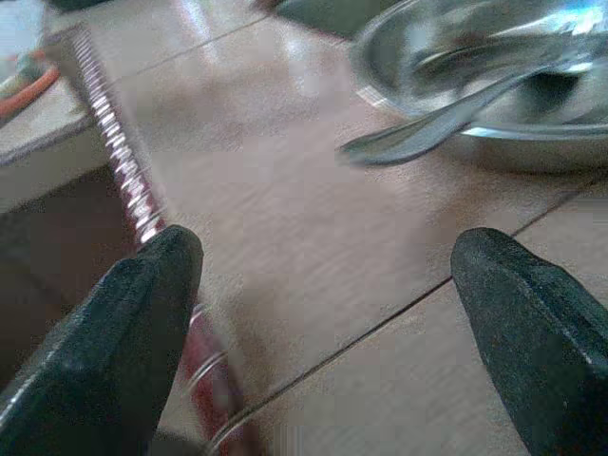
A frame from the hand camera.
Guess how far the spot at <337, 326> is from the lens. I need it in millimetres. 104 mm, roughly.
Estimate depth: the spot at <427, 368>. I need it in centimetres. Maybe 9.0 cm.
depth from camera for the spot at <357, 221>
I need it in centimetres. The spot at <357, 221> sits about 12.8 cm away.
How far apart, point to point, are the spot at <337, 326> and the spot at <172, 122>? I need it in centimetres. They're about 16.7 cm apart.
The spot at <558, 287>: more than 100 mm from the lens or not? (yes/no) No
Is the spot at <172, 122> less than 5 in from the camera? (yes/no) No
